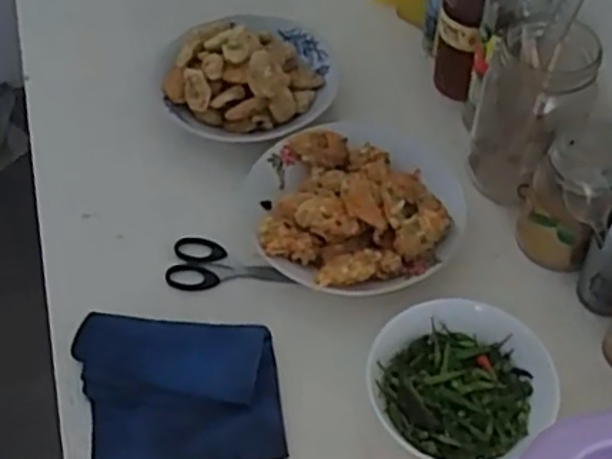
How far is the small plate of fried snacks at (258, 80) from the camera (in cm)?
84.4
